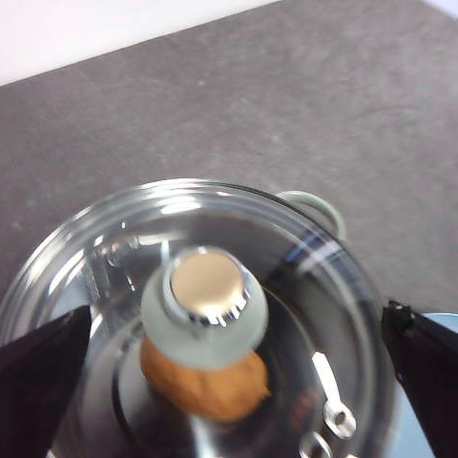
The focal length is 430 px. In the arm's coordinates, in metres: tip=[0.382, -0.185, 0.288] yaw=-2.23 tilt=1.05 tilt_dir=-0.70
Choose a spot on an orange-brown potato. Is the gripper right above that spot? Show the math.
Orange-brown potato: at (203, 383)
Going straight down, the gripper lands: below the picture
Error right in the picture ≈ -0.010 m
Error up in the picture ≈ 0.041 m
Picture right, in the arm's axes = (cos(yaw), sin(yaw)) = (cos(-2.23), sin(-2.23)) = (-0.612, -0.790)
Picture up, in the arm's axes = (-sin(yaw), cos(yaw)) = (0.790, -0.612)
Move = error right × picture right + error up × picture up = -0.010 × (-0.612, -0.790) + 0.041 × (0.790, -0.612) = (0.039, -0.017) m
Goal = tip + move = (0.382, -0.185) + (0.039, -0.017) = (0.421, -0.202) m
Length of the move = √(0.039² + (-0.017)²) = 0.043 m
Lined up (within 0.02 m)? 0.043 ≥ 0.02, so no
